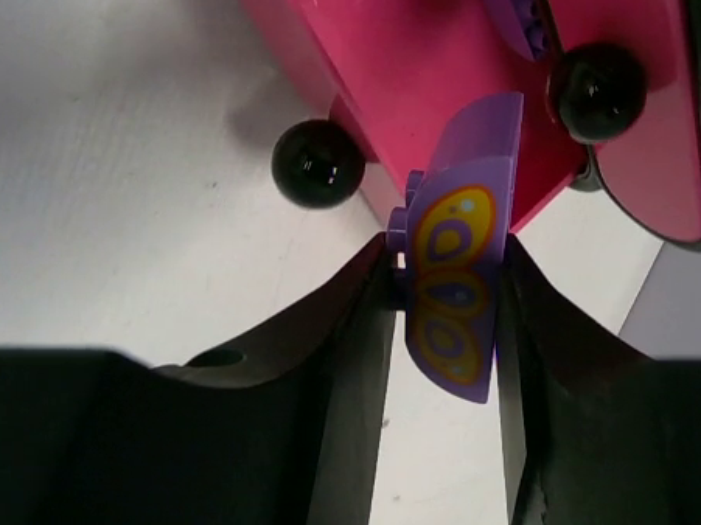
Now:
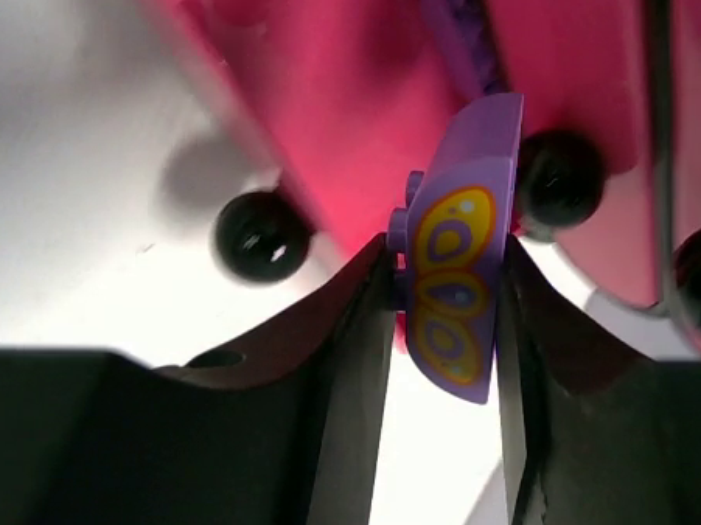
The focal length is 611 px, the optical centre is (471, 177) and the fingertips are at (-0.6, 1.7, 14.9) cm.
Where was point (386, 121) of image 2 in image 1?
[432, 67]
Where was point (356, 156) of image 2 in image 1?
[406, 99]
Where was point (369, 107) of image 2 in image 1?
[415, 51]
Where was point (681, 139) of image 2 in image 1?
out of view
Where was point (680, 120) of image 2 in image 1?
out of view
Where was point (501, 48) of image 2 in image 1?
out of view
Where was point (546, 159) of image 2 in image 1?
[583, 70]
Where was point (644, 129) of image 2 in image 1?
[680, 27]
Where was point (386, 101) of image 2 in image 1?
[431, 46]
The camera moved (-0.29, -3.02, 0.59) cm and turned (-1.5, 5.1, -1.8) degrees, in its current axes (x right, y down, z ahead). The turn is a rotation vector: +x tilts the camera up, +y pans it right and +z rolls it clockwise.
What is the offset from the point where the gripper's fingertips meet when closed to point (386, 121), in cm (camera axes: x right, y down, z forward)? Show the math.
Same point in image 1: (432, 67)
Lens distortion: small
Without the rotation = (432, 67) rotated by (1.5, -5.1, 1.8) degrees = (380, 47)
Shift in y = 47 - 121 = -74 px
Pixels from centre = 47 - 177 = -130 px
Depth = (focal length · move down - pixels from centre · move ahead) / shift = (611 · (-3.02) - (-130) · 0.59) / (-74) = (-1845.22 - (-76.7)) / (-74) = -1768.52 / (-74) = 23.9 cm
Right of the camera = (x - centre x) · depth / focal length = (386 - 471) · 23.9 / 611 = -3.3 cm
Down from the camera = (y - centre y) · depth / focal length = (121 - 177) · 23.9 / 611 = -2.2 cm
From the fingertips = (right, down, depth) - fingertips = (-3.3, -2.2, 23.9) - (-0.6, 1.7, 14.9) = (-2.7, -3.9, 9.0) cm
Between the fingers? no
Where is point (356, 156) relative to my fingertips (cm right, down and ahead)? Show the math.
Same point in image 1: (406, 99)
Lens distortion: small
Without the rotation = (406, 99) rotated by (1.5, -5.1, 1.8) degrees = (353, 79)
Shift in y = 79 - 156 = -77 px
Pixels from centre = 79 - 177 = -98 px
Depth = (focal length · move down - pixels from centre · move ahead) / shift = (611 · (-3.02) - (-98) · 0.59) / (-77) = (-1845.22 - (-57.82)) / (-77) = -1787.4 / (-77) = 23.2 cm
Right of the camera = (x - centre x) · depth / focal length = (356 - 471) · 23.2 / 611 = -4.4 cm
Down from the camera = (y - centre y) · depth / focal length = (156 - 177) · 23.2 / 611 = -0.8 cm
From the fingertips = (right, down, depth) - fingertips = (-4.4, -0.8, 23.2) - (-0.6, 1.7, 14.9) = (-3.8, -2.5, 8.3) cm
Between the fingers? no
